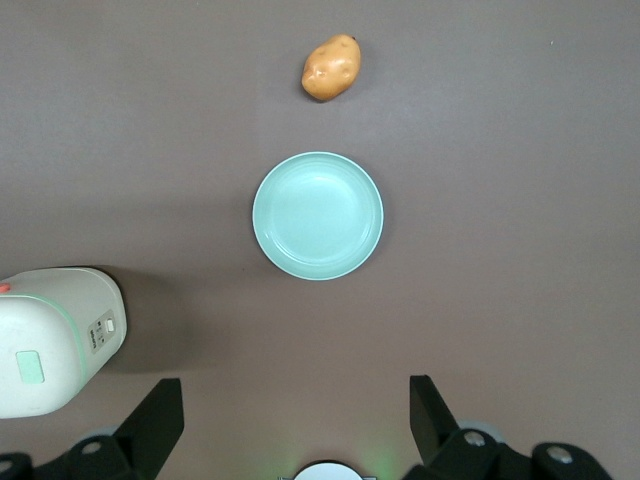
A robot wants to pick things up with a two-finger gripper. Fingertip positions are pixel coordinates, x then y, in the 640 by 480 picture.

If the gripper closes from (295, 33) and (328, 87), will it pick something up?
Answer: No

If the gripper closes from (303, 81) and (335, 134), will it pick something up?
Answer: No

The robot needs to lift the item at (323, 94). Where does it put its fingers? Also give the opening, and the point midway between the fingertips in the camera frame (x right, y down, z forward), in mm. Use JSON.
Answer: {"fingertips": [[315, 42], [348, 97]], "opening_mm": 87, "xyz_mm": [11, -242, 546]}

